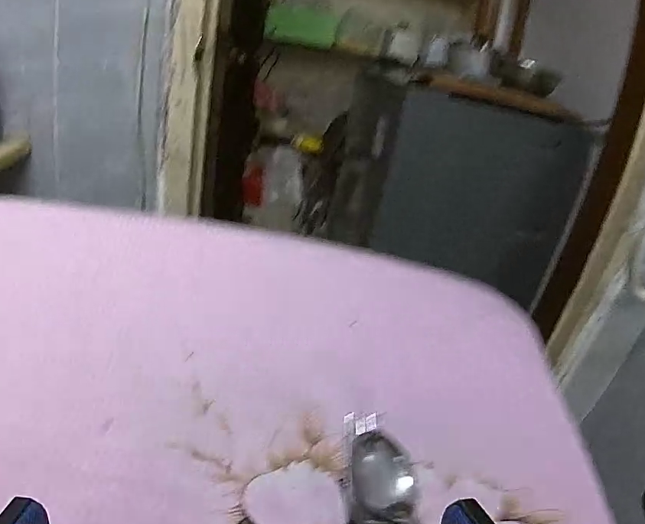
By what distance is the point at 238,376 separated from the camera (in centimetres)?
26.2

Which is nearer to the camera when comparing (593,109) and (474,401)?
(474,401)

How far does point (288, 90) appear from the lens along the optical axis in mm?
1836

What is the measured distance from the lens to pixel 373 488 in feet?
0.70

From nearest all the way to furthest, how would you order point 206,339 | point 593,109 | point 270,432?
point 270,432
point 206,339
point 593,109

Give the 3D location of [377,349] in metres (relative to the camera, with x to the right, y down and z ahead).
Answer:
(0.037, 0.056, 0.307)

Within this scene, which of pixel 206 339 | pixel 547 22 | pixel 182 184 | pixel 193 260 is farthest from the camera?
pixel 547 22

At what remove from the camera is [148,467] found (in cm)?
19.5

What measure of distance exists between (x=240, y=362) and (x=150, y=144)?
0.46 meters

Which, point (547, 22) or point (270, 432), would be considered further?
point (547, 22)

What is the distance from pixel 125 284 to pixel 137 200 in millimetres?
405

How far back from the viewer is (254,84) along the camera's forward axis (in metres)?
1.40

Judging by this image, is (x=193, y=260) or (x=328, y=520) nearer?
(x=328, y=520)

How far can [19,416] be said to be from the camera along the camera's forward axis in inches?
7.71

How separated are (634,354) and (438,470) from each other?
734mm

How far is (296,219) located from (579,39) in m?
1.12

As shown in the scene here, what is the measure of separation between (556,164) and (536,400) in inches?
35.47

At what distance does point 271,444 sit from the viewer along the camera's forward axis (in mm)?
226

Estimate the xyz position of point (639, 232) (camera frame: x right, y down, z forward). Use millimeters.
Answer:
(528, -82, 656)

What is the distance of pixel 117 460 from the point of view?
0.19m

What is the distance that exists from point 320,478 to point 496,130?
95.3 centimetres

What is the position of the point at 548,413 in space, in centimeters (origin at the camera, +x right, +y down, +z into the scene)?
(16.0, 9.4, 28.8)

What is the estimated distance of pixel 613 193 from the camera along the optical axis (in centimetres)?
70.3
